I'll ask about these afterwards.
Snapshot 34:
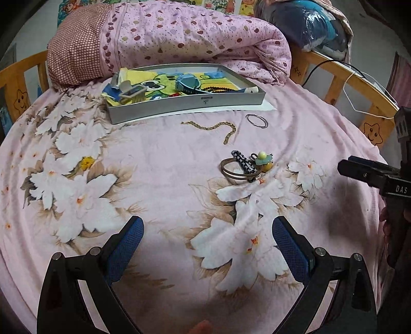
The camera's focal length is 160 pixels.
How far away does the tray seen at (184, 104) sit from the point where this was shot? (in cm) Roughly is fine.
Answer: 27
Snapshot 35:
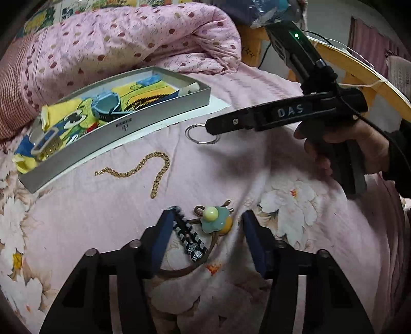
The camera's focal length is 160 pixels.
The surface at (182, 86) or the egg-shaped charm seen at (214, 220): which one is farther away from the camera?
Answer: surface at (182, 86)
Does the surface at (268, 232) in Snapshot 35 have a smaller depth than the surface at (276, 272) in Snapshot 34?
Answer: Yes
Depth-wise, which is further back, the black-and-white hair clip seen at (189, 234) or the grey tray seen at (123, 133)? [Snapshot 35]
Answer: grey tray
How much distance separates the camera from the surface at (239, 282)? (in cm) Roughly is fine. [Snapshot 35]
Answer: 9
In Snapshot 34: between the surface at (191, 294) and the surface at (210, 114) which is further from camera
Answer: surface at (210, 114)
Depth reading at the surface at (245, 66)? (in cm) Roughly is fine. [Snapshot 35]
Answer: 44
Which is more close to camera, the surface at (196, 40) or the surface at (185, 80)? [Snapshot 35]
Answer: surface at (185, 80)
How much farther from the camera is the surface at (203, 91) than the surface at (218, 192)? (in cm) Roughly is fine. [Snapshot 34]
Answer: 12
